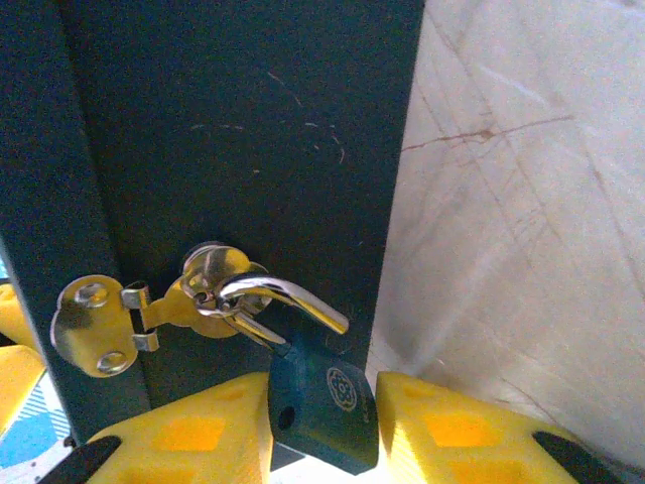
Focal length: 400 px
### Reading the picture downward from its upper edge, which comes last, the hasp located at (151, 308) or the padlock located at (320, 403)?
the padlock

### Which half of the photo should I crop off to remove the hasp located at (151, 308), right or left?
left

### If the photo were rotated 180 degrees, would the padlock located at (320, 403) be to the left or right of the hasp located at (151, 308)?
left

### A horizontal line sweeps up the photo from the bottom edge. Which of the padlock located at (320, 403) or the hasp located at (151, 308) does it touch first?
the padlock

